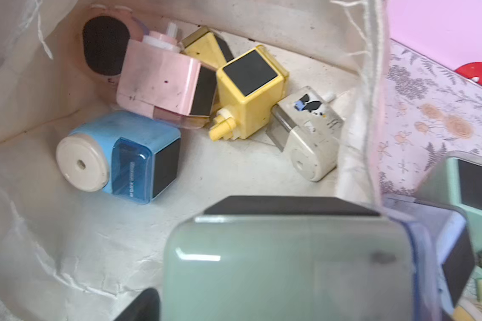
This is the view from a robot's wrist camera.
Counting objects from the left edge of the photo, would the sage green sharpener @ (x=466, y=181) be counted before the yellow sharpener @ (x=253, y=78)?
no
For someone standing opposite the camera and facing it, is the yellow sharpener @ (x=253, y=78) to their right or left of the sage green sharpener @ (x=466, y=181)?
right
